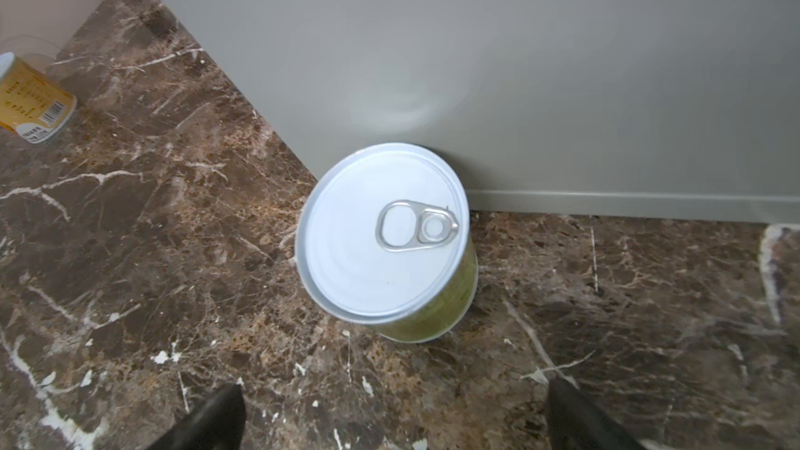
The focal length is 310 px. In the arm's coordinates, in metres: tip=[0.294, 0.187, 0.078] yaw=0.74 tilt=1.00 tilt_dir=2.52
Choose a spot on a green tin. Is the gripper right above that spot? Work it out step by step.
Green tin: pixel (383, 233)
Where the gripper would land: (433, 397)
Gap right in the image ≈ -0.005 m
Gap up in the image ≈ 0.056 m
Image right, in the arm's axes = (cos(yaw), sin(yaw)) = (cos(0.74), sin(0.74)) = (0.738, 0.674)
Image up, in the arm's axes = (-sin(yaw), cos(yaw)) = (-0.674, 0.738)
Move = gap right × image right + gap up × image up = -0.005 × (0.738, 0.674) + 0.056 × (-0.674, 0.738) = (-0.041, 0.038) m
Goal = tip + move = (0.294, 0.187) + (-0.041, 0.038) = (0.253, 0.225) m
Distance to move = √((-0.041)² + 0.038²) = 0.056 m
Lined up (within 0.02 m)? 0.056 ≥ 0.02, so no
